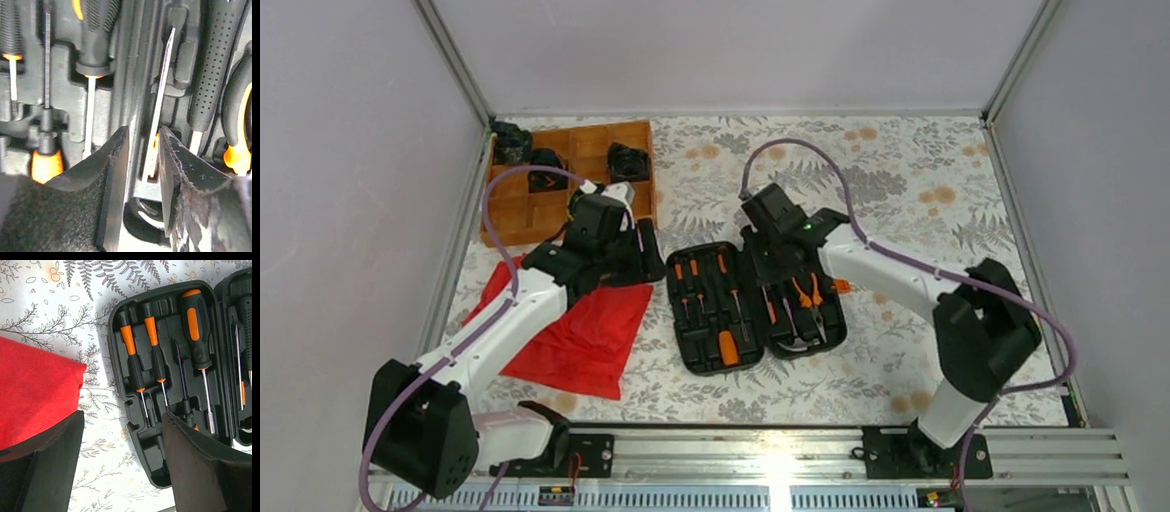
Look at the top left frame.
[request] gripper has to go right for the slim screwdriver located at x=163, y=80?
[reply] yes
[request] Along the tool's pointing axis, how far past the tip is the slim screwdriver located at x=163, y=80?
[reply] Roughly 0.047 m ahead of the tips.
